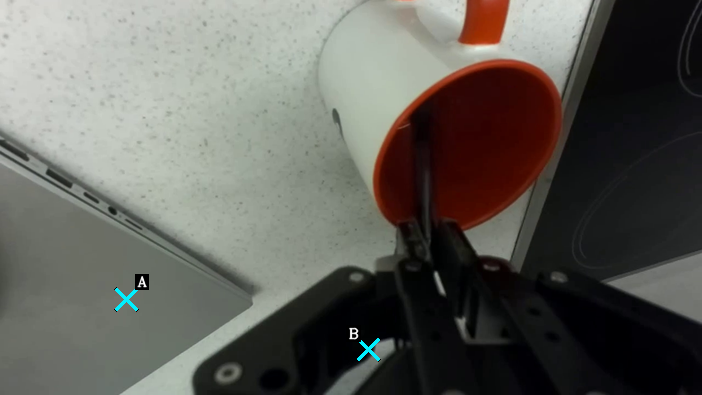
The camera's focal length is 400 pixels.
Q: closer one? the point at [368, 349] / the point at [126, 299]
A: point at [368, 349]
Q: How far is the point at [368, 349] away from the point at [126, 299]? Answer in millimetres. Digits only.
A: 208
